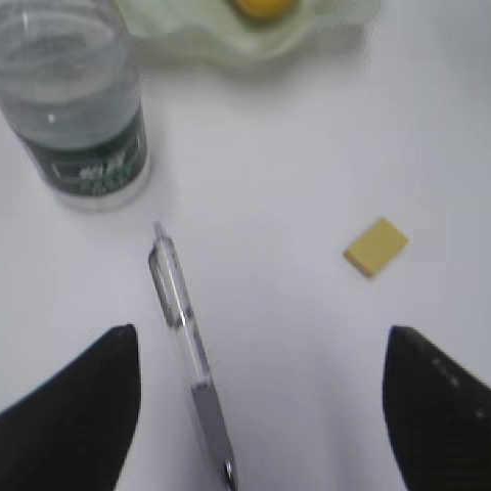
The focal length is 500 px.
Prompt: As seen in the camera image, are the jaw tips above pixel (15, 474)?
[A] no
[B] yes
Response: [B] yes

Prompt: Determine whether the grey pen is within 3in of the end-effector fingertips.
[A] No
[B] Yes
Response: [A] No

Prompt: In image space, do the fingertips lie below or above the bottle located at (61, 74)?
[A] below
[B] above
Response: [A] below

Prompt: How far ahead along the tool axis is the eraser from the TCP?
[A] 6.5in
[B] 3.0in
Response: [A] 6.5in

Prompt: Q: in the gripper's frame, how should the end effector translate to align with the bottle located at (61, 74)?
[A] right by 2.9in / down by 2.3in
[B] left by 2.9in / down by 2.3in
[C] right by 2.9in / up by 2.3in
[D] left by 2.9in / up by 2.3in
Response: [D] left by 2.9in / up by 2.3in

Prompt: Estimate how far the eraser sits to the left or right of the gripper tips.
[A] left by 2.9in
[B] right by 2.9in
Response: [B] right by 2.9in

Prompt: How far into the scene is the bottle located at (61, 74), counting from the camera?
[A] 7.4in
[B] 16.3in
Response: [A] 7.4in

